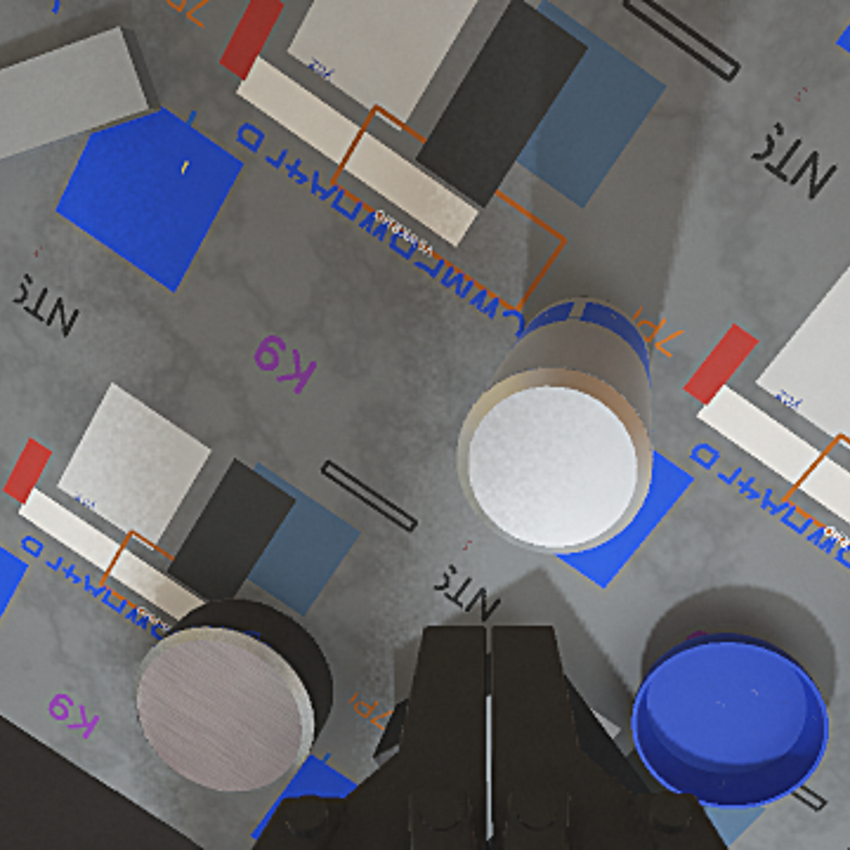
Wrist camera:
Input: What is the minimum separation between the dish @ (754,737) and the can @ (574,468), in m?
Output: around 0.099 m
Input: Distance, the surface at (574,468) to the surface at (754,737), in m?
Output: around 0.223 m
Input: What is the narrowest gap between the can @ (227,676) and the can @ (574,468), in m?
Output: around 0.153 m
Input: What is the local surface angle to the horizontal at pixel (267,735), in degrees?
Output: around 0 degrees
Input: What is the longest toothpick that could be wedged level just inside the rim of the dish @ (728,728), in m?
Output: around 0.077 m
